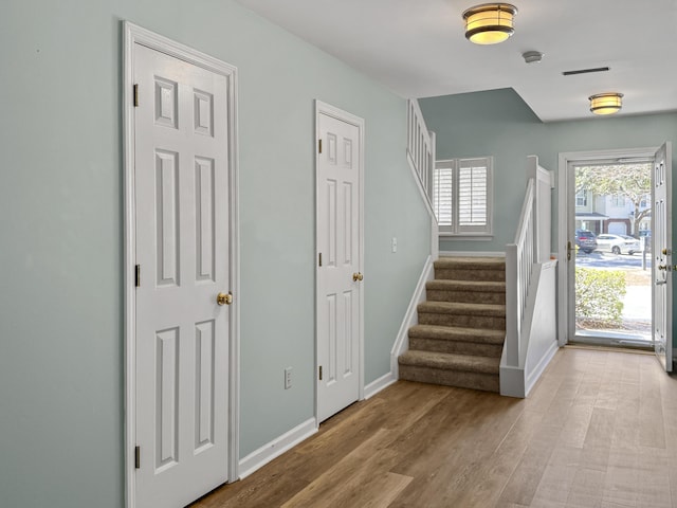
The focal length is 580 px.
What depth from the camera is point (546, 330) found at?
18.3 feet

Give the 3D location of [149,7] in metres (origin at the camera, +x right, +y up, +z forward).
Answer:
(-0.80, 1.04, 2.45)

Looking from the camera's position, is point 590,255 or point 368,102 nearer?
point 368,102

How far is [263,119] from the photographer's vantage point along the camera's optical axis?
320 cm

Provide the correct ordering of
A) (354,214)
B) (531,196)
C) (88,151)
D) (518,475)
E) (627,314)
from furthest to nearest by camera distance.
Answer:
(627,314), (531,196), (354,214), (518,475), (88,151)

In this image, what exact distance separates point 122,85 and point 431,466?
2.44 meters

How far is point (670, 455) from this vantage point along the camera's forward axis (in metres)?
3.29

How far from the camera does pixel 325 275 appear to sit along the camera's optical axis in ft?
12.7

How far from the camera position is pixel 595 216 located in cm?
641

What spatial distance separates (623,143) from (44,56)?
225 inches

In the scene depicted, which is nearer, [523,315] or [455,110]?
[523,315]

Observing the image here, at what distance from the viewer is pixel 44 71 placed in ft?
6.61

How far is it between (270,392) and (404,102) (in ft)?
9.74

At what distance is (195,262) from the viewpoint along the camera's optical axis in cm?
273

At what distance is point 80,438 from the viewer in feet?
7.09

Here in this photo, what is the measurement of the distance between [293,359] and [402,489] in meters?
1.02

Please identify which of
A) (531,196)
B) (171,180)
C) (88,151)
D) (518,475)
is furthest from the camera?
(531,196)

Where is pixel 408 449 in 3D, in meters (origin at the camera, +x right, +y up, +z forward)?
(0.42, -1.15, 3.42)

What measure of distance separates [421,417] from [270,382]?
126 centimetres

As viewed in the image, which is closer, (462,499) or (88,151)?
(88,151)

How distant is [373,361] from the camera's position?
466cm

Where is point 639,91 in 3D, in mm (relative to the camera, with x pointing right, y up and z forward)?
(2587, 1396, 4984)

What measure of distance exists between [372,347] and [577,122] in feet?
11.7
